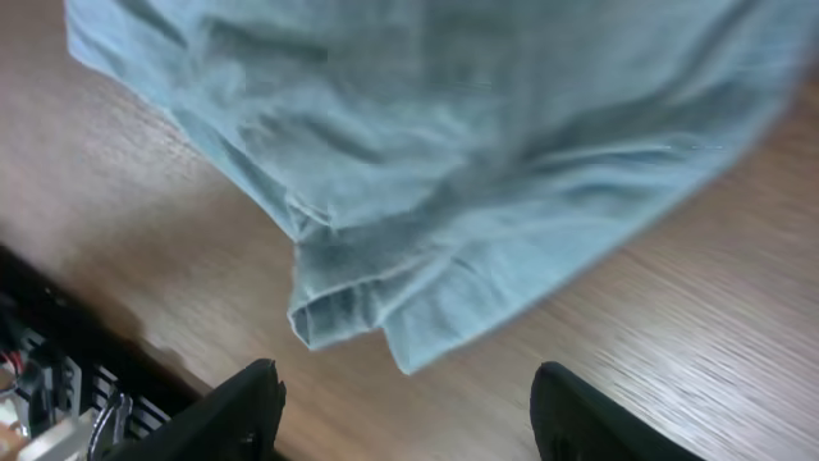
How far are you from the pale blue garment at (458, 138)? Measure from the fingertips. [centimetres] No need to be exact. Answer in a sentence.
The pale blue garment at (458, 138) is located 8 centimetres from the end effector's fingertips.
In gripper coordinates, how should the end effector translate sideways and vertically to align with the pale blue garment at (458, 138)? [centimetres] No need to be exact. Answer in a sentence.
The alignment correction needed for the pale blue garment at (458, 138) in the gripper's frame is 2 centimetres to the right and 4 centimetres up.
